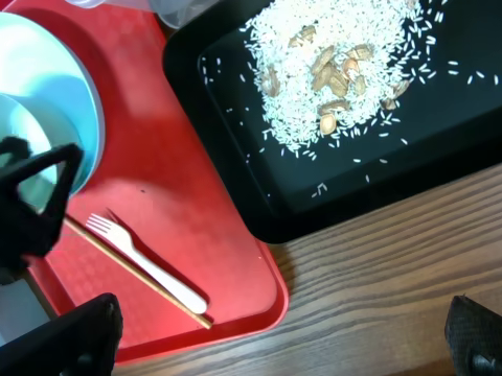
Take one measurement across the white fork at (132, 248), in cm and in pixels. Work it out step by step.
Real size ~ 16.3 cm
Endpoints: (91, 215), (206, 308)
Apparent size = sqrt((206 - 91)**2 + (308 - 215)**2) = 148 px
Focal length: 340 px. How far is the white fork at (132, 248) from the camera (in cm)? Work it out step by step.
Depth = focal length * real size / apparent size = 340 * 16.3 / 148 = 37.4 cm
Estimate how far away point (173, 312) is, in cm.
38.7
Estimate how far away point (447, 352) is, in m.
0.320
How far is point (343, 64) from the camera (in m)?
0.263
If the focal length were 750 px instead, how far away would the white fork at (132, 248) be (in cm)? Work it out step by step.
Depth = focal length * real size / apparent size = 750 * 16.3 / 148 = 82.6 cm
